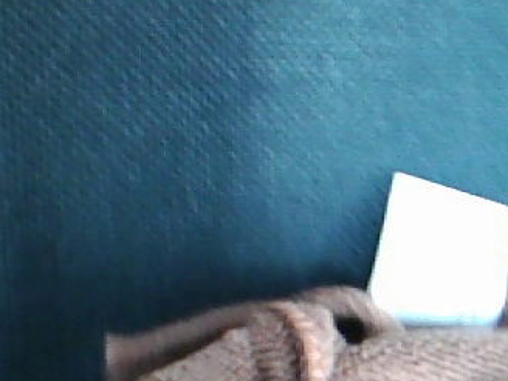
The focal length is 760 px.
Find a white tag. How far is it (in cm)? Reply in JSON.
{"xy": [442, 251], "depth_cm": 15.4}
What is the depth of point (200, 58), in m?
0.139
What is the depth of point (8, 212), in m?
0.133
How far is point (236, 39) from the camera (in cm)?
14.1
